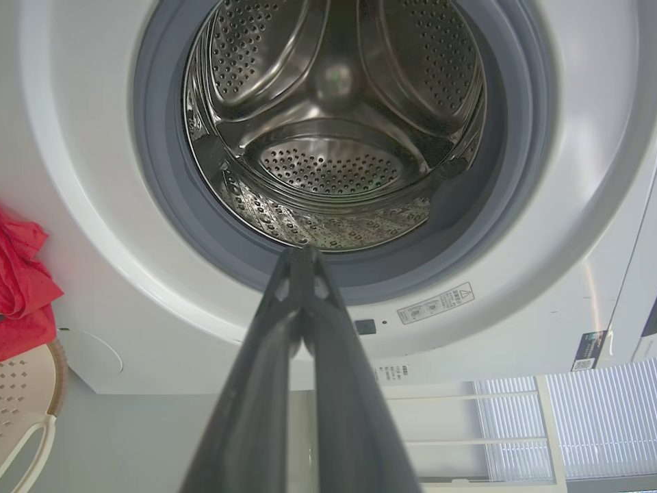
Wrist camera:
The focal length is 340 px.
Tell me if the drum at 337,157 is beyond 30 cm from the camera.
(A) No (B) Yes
B
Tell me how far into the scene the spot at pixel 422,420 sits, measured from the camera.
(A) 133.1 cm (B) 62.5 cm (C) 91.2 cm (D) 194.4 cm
D
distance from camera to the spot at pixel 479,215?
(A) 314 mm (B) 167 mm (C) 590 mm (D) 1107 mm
A
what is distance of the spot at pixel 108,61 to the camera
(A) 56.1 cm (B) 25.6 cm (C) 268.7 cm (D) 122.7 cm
B
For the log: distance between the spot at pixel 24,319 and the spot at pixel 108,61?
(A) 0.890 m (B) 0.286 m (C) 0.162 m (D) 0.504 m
B
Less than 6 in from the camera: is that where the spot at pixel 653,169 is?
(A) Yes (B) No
B
